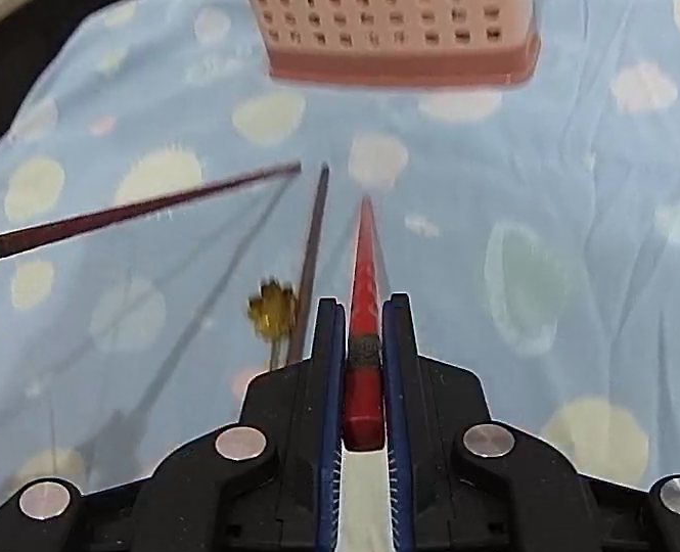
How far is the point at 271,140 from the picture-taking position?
384mm

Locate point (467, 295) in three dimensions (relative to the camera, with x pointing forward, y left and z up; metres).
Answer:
(0.284, -0.057, -0.010)

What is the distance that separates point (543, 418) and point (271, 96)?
27.7cm

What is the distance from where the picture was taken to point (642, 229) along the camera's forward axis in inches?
10.89

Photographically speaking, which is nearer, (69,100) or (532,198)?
(532,198)

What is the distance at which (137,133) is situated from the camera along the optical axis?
1.383 ft

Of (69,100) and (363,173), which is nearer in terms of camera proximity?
(363,173)

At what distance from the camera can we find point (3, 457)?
0.936 ft

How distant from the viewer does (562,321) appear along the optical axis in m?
0.26

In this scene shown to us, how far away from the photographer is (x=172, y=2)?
520 mm

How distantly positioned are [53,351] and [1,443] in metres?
0.06

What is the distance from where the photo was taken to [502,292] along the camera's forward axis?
0.28m

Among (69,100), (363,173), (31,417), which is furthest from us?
(69,100)

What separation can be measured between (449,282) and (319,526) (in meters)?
0.22

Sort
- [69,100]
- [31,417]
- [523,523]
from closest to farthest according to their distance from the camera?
1. [523,523]
2. [31,417]
3. [69,100]

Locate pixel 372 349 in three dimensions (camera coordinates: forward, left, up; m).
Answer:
(0.120, -0.006, -0.014)

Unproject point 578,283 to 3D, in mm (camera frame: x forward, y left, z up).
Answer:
(271, -106, -6)

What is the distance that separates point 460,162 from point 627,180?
0.09 m

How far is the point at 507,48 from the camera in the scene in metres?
0.35

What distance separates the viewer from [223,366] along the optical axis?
29.4 cm

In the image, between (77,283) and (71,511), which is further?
(77,283)

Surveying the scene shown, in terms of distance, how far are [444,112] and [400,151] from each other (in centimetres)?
3.8

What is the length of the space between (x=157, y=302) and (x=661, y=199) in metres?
0.26
